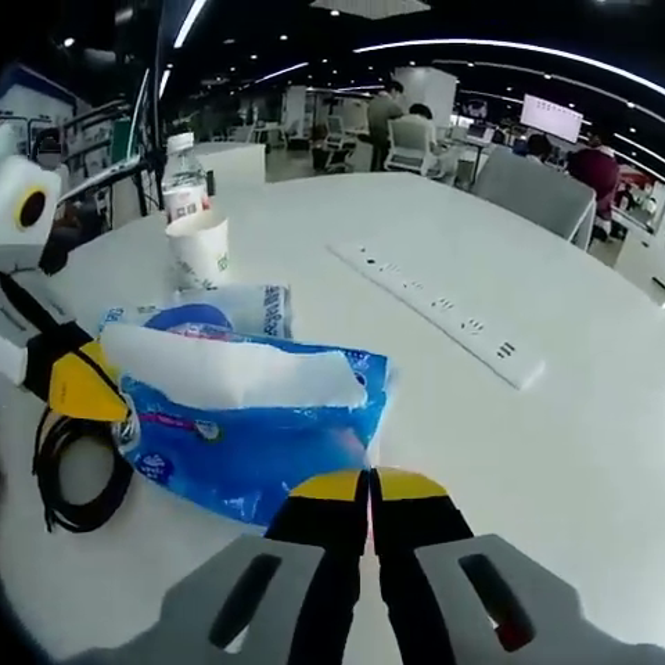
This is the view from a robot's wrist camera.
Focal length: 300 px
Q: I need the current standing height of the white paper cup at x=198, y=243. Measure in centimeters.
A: Its top is 8.4 centimetres up.
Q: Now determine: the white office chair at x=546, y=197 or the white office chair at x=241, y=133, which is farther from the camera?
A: The white office chair at x=241, y=133 is more distant.
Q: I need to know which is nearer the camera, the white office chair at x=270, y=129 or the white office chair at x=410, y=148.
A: The white office chair at x=410, y=148 is the nearer one.
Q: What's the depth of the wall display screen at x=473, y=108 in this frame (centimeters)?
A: About 257.6 centimetres.
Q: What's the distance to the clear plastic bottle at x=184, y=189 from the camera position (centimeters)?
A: That's 25.6 centimetres.
